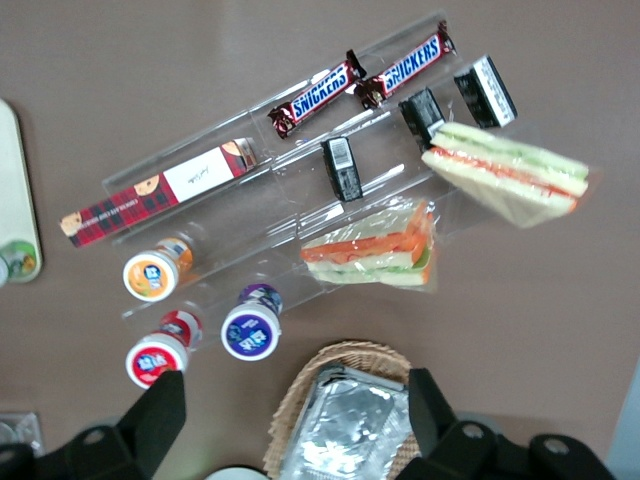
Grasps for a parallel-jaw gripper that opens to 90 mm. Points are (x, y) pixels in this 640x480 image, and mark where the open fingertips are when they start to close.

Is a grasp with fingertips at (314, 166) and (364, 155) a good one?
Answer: Yes

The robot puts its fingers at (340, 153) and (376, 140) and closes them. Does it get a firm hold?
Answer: No

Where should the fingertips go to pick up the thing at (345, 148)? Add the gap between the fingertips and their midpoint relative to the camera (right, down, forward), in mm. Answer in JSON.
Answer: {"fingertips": [[320, 174], [362, 162]], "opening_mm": 51, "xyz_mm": [20, -85, 454]}

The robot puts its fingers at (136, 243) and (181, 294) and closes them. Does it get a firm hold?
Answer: Yes

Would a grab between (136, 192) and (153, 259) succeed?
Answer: No

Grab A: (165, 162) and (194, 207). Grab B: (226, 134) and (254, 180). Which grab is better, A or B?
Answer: A

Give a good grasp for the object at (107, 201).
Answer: [[160, 165], [178, 214]]

